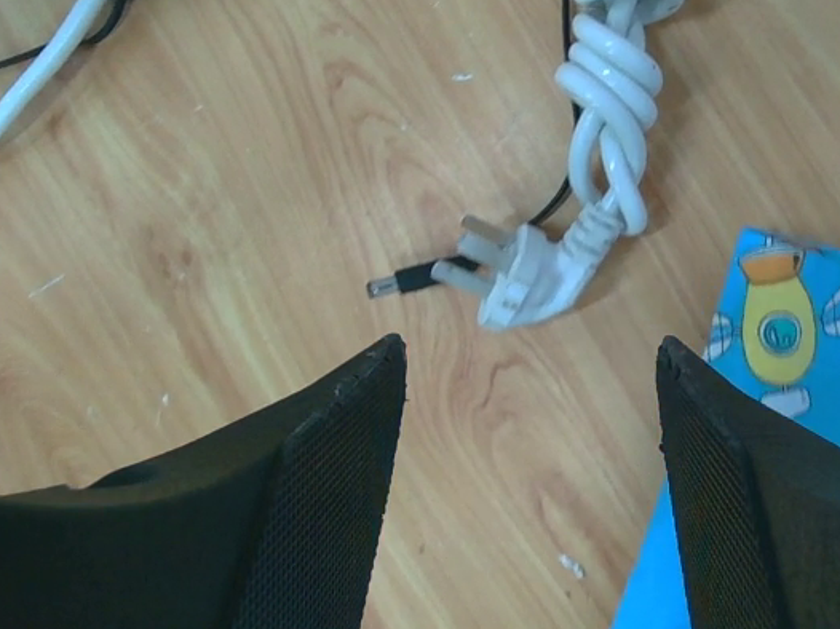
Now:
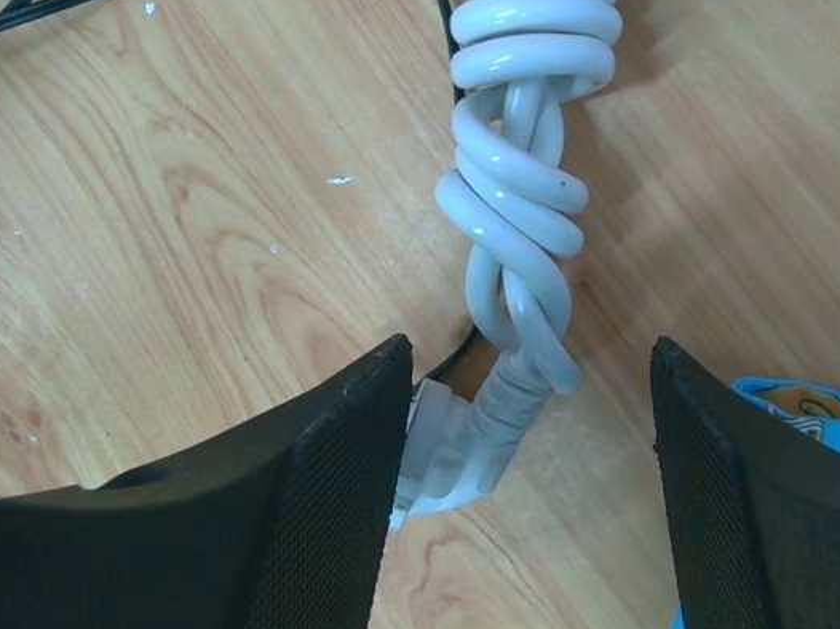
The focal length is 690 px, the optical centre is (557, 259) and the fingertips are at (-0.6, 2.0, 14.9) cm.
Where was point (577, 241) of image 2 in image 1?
[654, 115]
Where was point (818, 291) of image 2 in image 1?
[808, 173]
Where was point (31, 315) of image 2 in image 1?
[198, 173]
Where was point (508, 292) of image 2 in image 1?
[604, 147]
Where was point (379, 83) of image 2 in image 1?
[502, 7]
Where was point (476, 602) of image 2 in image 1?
[526, 417]
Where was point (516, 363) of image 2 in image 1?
[603, 204]
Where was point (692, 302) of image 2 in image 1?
[718, 180]
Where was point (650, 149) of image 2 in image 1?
[698, 68]
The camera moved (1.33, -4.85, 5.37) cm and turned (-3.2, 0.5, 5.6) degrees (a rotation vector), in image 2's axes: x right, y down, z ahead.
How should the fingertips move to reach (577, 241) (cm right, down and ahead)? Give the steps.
Match in image 1: (654, 115)
Lens distortion: small
Without the rotation = (654, 115) rotated by (3.2, -0.5, -5.6) degrees = (633, 66)
Parallax in y = 66 - 241 = -175 px
Pixels from centre = 66 - 259 = -193 px
Depth = (focal length * move down - pixels from centre * move ahead) / parallax = (690 * (-4.85) - (-193) * 5.37) / (-175) = (-3346.5 - (-1036.41)) / (-175) = -2310.09 / (-175) = 13.2 cm
Right of the camera = (x - centre x) * depth / focal length = (577 - 557) * 13.2 / 690 = 0.4 cm
Down from the camera = (y - centre y) * depth / focal length = (241 - 259) * 13.2 / 690 = -0.3 cm
Offset = (right, down, depth) - fingertips = (0.4, -0.3, 13.2) - (-0.6, 2.0, 14.9) = (1.0, -2.3, -1.7) cm
Is that point where the fingertips would close? no
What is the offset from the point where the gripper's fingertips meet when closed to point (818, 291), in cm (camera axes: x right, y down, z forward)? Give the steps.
Match in image 1: (808, 173)
Lens distortion: small
Without the rotation = (808, 173) rotated by (3.2, -0.5, -5.6) degrees = (792, 110)
Parallax in y = 110 - 291 = -181 px
Pixels from centre = 110 - 259 = -149 px
Depth = (focal length * move down - pixels from centre * move ahead) / parallax = (690 * (-4.85) - (-149) * 5.37) / (-181) = (-3346.5 - (-800.13)) / (-181) = -2546.37 / (-181) = 14.1 cm
Right of the camera = (x - centre x) * depth / focal length = (818 - 557) * 14.1 / 690 = 5.3 cm
Down from the camera = (y - centre y) * depth / focal length = (291 - 259) * 14.1 / 690 = 0.7 cm
Offset = (right, down, depth) - fingertips = (5.3, 0.7, 14.1) - (-0.6, 2.0, 14.9) = (5.9, -1.3, -0.8) cm
Is that point where the fingertips would close? no
